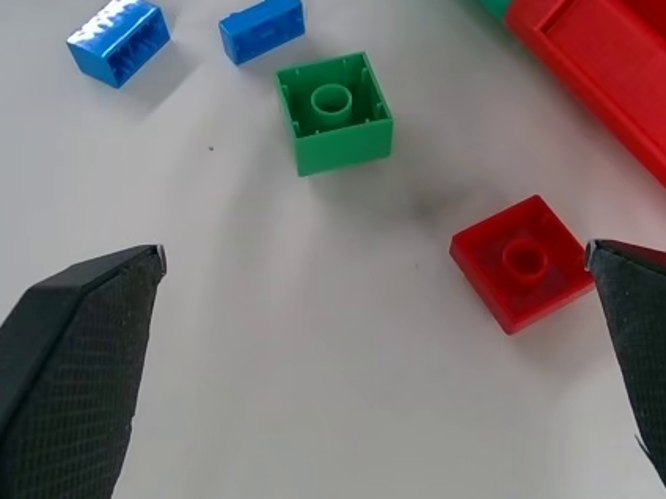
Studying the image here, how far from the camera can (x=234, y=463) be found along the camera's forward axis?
171 millimetres

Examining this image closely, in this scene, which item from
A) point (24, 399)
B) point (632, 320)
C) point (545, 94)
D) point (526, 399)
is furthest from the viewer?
point (545, 94)

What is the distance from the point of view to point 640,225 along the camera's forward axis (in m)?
0.20

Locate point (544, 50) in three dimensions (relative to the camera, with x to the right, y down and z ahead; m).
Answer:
(0.069, -0.065, 0.197)

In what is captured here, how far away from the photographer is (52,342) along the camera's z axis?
0.07 m

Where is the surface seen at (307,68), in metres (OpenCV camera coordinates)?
(-0.009, -0.060, 0.200)

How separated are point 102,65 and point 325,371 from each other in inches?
5.31

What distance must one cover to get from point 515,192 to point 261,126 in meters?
0.09

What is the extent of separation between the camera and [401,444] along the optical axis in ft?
0.56

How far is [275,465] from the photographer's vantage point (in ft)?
0.56

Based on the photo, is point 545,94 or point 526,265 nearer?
point 526,265

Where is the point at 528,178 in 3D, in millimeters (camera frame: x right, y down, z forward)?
(67, -25, 211)

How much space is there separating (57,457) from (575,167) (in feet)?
0.62

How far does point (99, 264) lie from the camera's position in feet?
0.28

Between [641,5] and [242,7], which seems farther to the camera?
[242,7]

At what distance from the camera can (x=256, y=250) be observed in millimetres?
201

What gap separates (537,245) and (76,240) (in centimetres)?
14.4

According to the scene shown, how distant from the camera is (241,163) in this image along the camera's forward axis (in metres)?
0.22

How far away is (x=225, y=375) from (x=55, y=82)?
0.445ft

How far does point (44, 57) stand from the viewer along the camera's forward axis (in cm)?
24.0

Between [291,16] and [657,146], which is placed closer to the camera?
[657,146]

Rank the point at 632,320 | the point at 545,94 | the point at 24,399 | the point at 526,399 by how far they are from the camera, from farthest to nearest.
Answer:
the point at 545,94
the point at 526,399
the point at 632,320
the point at 24,399

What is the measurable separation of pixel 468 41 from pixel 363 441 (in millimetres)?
159
